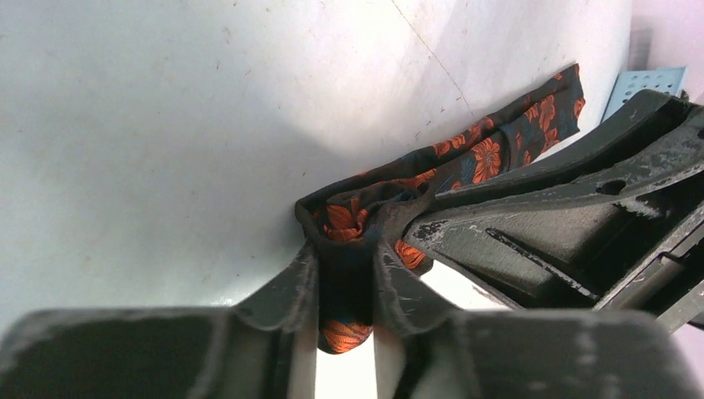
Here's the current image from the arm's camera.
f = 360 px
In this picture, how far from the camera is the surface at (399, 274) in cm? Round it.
10 centimeters.
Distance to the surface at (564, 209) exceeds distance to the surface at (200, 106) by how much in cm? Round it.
3 centimeters.
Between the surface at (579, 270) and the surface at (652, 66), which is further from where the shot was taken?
The surface at (652, 66).
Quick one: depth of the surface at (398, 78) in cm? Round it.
17 centimeters.
